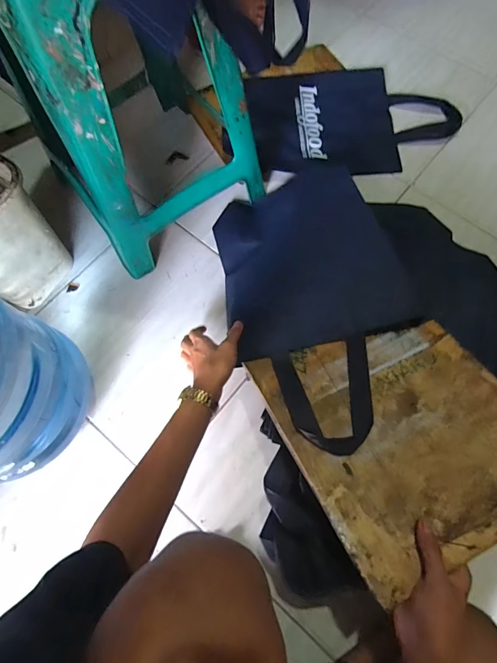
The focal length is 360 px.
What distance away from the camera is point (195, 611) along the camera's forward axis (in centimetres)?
19.5

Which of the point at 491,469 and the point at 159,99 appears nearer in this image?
the point at 491,469

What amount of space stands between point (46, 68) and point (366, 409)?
1.822 feet

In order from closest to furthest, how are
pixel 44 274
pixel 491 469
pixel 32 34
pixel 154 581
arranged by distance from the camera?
pixel 154 581 < pixel 32 34 < pixel 491 469 < pixel 44 274

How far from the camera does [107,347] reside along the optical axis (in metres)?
0.69

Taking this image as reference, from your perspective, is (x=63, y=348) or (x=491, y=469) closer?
(x=491, y=469)

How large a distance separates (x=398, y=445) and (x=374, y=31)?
3.525 feet

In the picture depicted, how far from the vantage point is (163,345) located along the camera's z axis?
70.4cm

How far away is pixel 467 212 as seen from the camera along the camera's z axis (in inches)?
30.63

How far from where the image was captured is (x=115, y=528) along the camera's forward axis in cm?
39.6

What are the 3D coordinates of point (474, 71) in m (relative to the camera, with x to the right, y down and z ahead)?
(0.565, -0.652, 0.904)

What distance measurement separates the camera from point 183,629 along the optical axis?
0.19 metres

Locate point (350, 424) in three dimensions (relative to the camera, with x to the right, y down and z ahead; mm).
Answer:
(135, 123, 480)

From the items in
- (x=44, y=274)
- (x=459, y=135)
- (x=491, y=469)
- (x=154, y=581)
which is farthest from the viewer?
(x=459, y=135)

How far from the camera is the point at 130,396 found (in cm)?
67.5

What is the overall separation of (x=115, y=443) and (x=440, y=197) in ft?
2.75

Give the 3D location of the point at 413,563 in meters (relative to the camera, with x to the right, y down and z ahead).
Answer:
(0.177, 0.249, 0.387)

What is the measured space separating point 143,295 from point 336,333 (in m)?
0.39

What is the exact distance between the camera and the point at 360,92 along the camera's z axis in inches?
34.89

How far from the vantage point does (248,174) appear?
706mm

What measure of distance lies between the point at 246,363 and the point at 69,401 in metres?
0.28

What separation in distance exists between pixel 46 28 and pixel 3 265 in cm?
35.4

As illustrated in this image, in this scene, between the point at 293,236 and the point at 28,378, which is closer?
the point at 28,378
